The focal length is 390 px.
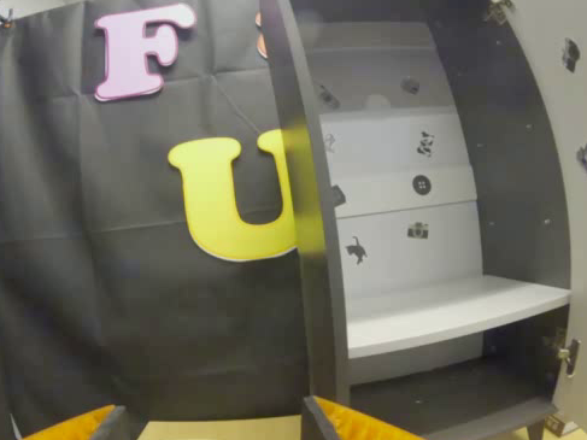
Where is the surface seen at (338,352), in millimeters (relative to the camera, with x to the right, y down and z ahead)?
(51, 156, 382)

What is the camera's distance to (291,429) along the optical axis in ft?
2.27

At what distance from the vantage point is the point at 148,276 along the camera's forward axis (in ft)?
2.35

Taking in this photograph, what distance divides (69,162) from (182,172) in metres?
0.26

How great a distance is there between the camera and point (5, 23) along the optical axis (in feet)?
2.41

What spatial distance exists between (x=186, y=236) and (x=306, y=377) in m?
0.42

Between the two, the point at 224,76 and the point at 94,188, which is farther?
the point at 224,76

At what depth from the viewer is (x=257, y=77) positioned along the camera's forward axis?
82.4cm

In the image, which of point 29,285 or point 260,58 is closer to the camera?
point 29,285

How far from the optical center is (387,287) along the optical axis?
66.4 centimetres

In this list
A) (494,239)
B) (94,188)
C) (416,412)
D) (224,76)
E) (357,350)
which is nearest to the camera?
(357,350)

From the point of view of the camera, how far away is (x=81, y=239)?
0.70 meters

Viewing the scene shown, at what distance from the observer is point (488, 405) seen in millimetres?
479

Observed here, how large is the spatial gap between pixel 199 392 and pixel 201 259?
1.089 ft

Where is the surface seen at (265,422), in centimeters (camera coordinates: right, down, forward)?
(-3.9, 49.9, 73.2)

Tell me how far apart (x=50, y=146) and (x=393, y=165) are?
71.3 centimetres

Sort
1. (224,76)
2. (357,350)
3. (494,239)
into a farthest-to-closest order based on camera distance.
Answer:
(224,76) > (494,239) > (357,350)

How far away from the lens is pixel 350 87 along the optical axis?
2.229 ft

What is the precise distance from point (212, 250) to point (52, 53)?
0.70m

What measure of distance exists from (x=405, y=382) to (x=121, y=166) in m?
0.73

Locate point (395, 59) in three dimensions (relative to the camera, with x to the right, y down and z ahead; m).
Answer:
(0.218, -0.356, 0.692)

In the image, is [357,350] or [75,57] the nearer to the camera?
[357,350]

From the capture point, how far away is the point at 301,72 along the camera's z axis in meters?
0.38
